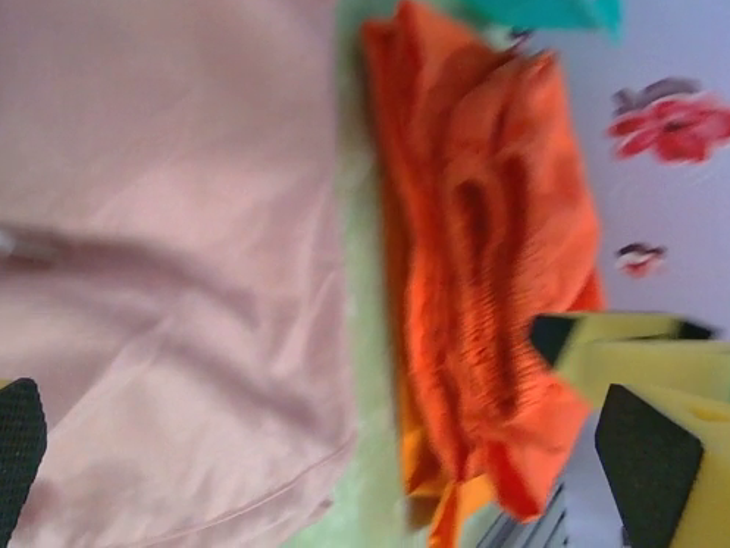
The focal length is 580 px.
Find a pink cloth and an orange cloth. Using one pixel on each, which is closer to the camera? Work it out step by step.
Pink cloth: at (87, 25), depth ≈ 20.6 cm
Orange cloth: at (492, 225), depth ≈ 31.6 cm
Compare the depths: 20.6 < 31.6
Answer: pink cloth
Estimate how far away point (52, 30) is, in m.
0.20
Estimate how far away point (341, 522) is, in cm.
30.6
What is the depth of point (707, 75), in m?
0.55
